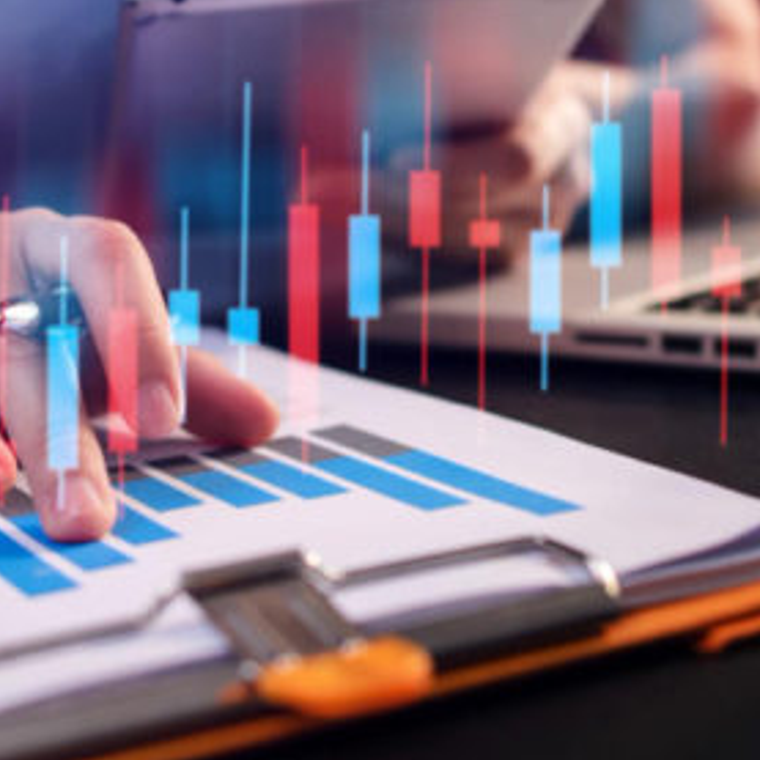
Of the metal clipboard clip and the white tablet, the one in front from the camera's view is the metal clipboard clip.
